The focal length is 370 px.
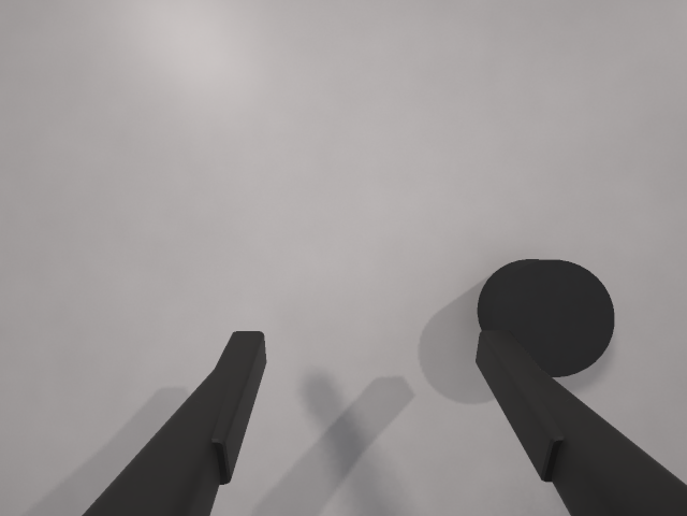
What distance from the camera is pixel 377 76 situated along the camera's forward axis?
5.72 inches

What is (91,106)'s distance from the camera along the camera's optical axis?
0.155 meters

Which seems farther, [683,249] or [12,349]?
[12,349]

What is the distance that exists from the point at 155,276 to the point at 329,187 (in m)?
0.081

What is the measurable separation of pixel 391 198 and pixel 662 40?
0.116 m

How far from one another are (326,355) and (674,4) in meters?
0.186

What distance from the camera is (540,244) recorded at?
141mm

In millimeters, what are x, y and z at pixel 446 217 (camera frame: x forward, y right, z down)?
(144, 40, -16)

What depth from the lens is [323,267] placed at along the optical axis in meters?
0.147

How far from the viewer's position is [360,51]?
146mm

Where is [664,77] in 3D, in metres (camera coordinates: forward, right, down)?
(0.137, 0.120, -0.067)

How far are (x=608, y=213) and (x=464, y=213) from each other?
0.053m

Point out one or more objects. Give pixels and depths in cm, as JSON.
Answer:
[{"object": "cap", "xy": [550, 312], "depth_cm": 12.3}]

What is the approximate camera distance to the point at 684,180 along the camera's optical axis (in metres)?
0.137

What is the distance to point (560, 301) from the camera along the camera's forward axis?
4.85 inches

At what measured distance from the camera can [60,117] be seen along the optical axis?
6.13 inches
